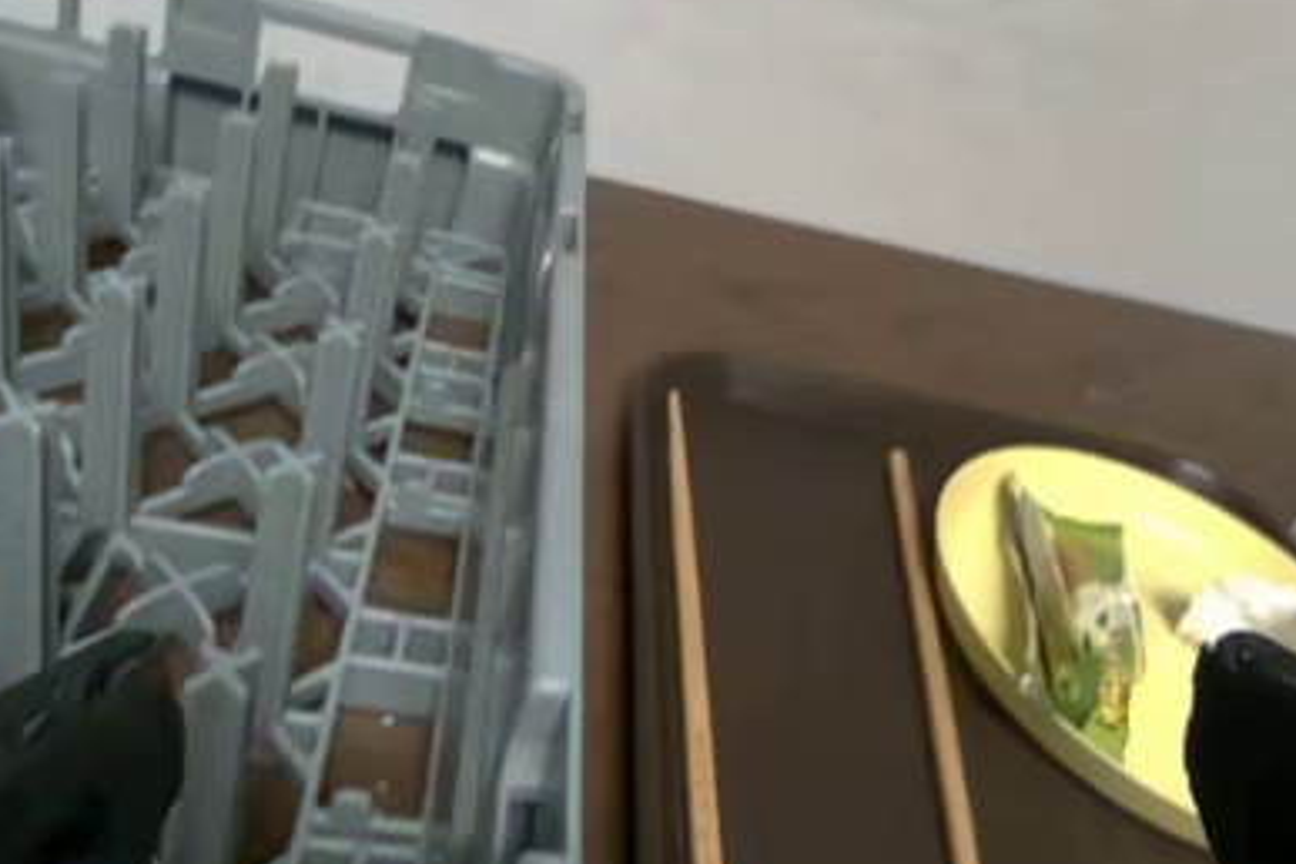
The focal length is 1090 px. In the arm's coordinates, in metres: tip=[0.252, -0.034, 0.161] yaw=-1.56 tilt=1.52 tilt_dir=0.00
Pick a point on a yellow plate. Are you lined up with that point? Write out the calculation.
Yellow plate: at (1190, 544)
Spot straight below the gripper: below the image
Offset right in the image ~ 0.275 m
Offset up in the image ~ 0.283 m
Image right, in the arm's axes = (cos(yaw), sin(yaw)) = (cos(-1.56), sin(-1.56)) = (0.011, -1.000)
Image up, in the arm's axes = (-sin(yaw), cos(yaw)) = (1.000, 0.011)
Move = offset right * image right + offset up * image up = 0.275 * (0.011, -1.000) + 0.283 * (1.000, 0.011) = (0.286, -0.272) m
New position = tip + move = (0.252, -0.034) + (0.286, -0.272) = (0.538, -0.306) m
Distance to move = sqrt(0.286**2 + (-0.272)**2) = 0.395 m
Lined up (within 0.02 m)? 0.395 >= 0.02, so no
